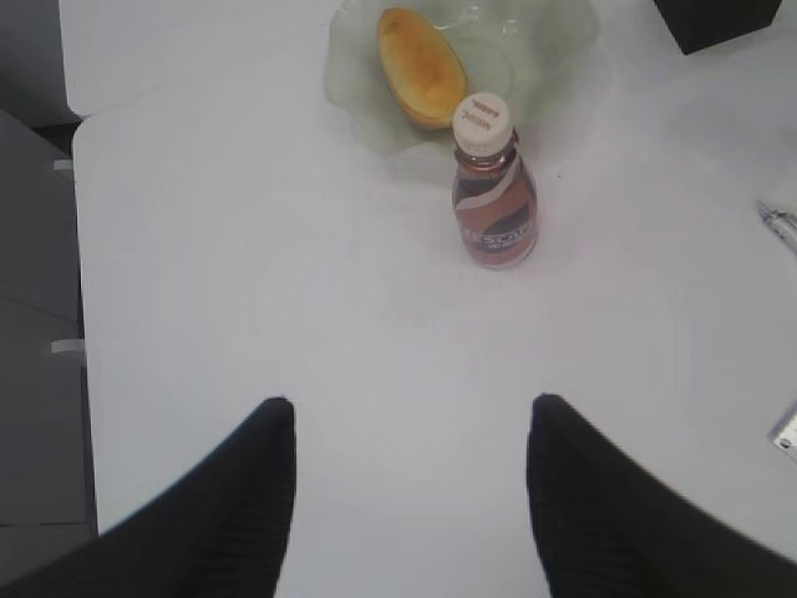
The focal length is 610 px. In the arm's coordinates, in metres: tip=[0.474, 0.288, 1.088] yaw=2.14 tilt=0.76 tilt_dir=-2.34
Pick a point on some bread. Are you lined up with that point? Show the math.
Bread: at (425, 71)
Going straight down, the gripper lands at: (503, 495)
Gap right in the picture ~ -0.041 m
Gap up in the picture ~ 0.307 m
Picture right, in the arm's axes = (cos(yaw), sin(yaw)) = (cos(2.14), sin(2.14)) = (-0.539, 0.842)
Picture up, in the arm's axes = (-sin(yaw), cos(yaw)) = (-0.842, -0.539)
Move = gap right * picture right + gap up * picture up = -0.041 * (-0.539, 0.842) + 0.307 * (-0.842, -0.539) = (-0.236, -0.200) m
New position = tip + move = (0.474, 0.288) + (-0.236, -0.200) = (0.238, 0.088) m
Length of the move = sqrt((-0.236)**2 + (-0.200)**2) = 0.309 m
Lined up (within 0.02 m)? 0.309 >= 0.02, so no
